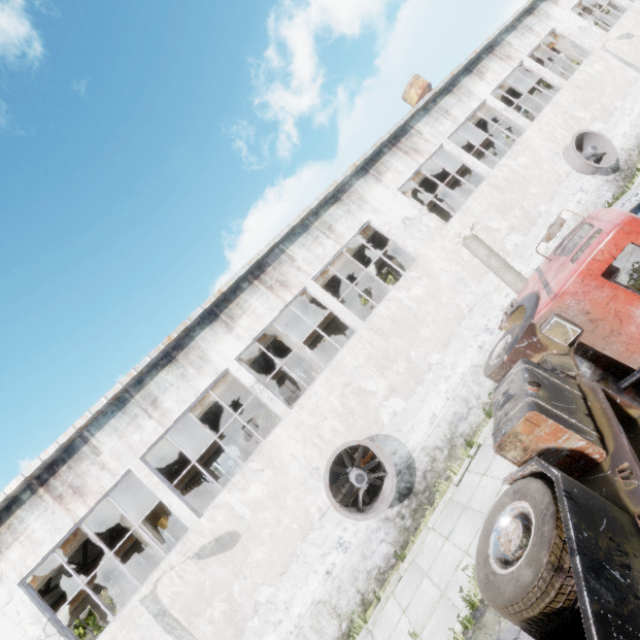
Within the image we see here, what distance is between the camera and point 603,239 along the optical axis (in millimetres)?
5011

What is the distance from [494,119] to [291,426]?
155 feet

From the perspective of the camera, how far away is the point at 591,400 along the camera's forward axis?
4.39 m

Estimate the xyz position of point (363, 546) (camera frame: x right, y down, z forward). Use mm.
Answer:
(1317, 6871, 10054)

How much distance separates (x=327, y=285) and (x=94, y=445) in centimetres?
1818

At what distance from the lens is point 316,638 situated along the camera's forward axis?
9291 mm

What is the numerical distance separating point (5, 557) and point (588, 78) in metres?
31.5

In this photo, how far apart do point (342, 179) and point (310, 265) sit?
13.2 ft

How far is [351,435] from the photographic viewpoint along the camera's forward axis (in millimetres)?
11007

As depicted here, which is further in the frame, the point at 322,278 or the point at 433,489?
the point at 322,278

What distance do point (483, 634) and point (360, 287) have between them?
971 inches

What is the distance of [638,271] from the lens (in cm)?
908

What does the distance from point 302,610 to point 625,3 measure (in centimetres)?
3575

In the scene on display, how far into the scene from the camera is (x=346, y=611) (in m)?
9.53

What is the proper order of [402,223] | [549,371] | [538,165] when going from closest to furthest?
[549,371] → [402,223] → [538,165]

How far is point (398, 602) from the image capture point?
8.68m

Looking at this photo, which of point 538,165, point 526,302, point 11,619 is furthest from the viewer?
point 538,165

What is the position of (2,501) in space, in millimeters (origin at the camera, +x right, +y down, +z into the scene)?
(-8877, 5065, 9372)

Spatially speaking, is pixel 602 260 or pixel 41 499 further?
pixel 41 499

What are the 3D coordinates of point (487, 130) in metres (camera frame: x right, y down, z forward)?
(21.04, -23.77, 40.84)

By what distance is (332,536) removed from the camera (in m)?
10.1

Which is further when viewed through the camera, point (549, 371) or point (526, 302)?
point (526, 302)

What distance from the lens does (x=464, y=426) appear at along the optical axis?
1141cm
